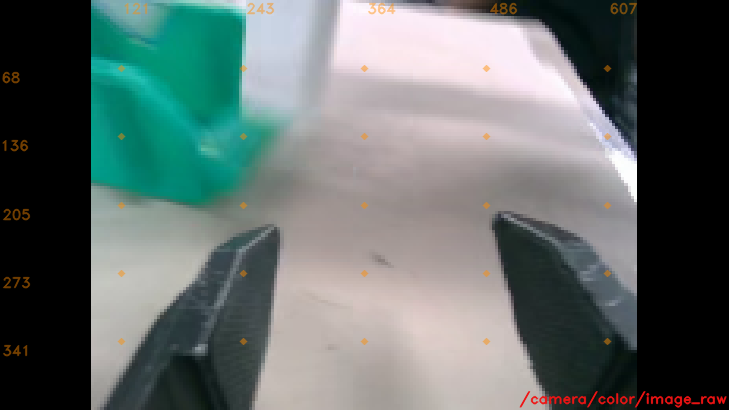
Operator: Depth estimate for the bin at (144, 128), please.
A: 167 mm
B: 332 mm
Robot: A
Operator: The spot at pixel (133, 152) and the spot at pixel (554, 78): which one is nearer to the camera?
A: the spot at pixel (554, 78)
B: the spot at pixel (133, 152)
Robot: B
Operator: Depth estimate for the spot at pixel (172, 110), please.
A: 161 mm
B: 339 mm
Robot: A
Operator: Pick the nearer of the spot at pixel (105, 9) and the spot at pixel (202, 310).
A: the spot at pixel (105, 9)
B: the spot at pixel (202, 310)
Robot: B
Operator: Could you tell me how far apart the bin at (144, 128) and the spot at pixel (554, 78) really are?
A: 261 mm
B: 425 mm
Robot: B
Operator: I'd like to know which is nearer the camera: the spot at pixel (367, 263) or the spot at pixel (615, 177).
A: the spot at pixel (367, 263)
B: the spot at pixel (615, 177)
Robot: A
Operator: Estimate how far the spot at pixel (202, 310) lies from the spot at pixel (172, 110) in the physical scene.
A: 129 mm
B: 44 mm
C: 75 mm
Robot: A
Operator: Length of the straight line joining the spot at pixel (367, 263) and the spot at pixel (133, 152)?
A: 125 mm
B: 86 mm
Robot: A
